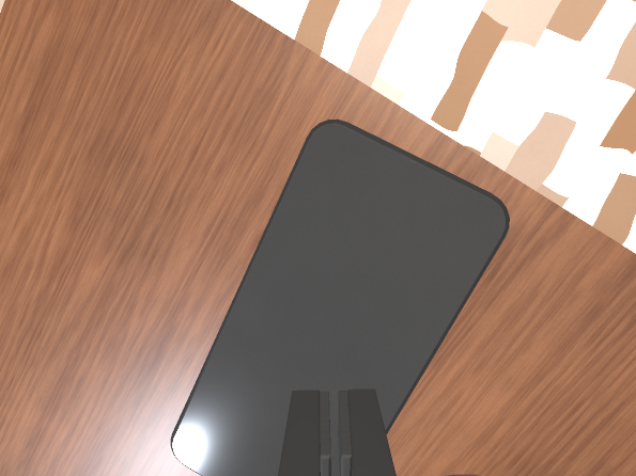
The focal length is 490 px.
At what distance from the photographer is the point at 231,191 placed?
0.190 metres

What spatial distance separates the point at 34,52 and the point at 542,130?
0.197 m

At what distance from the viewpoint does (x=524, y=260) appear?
0.170 meters

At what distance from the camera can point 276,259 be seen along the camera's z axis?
0.182m

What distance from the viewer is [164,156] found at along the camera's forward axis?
194 millimetres

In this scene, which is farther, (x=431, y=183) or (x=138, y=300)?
(x=138, y=300)

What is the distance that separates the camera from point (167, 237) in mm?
199

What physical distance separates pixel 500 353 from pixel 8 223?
0.212 metres

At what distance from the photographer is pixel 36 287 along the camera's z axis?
0.715ft

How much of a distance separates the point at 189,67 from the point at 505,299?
14.5 cm

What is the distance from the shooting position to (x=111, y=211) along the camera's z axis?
203mm

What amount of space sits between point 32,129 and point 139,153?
1.96 inches

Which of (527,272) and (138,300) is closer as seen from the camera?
(527,272)

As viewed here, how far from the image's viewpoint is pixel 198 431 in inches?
7.95

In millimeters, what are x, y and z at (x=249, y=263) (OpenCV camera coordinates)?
(-26, 10, 186)

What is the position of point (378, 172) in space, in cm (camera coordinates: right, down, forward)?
(2.1, -2.3, 16.8)
